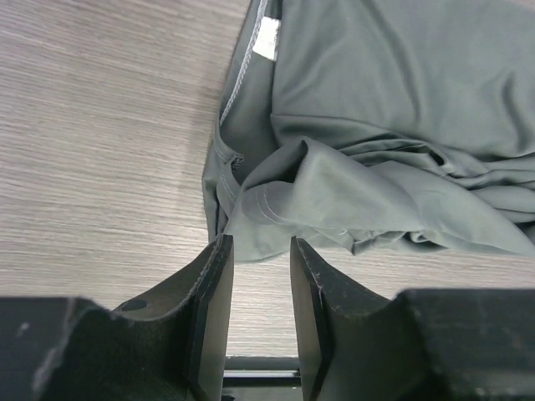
Please report the distance between the fingertips and the grey t-shirt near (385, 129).
1. 32 cm
2. 15 cm
Answer: 2. 15 cm
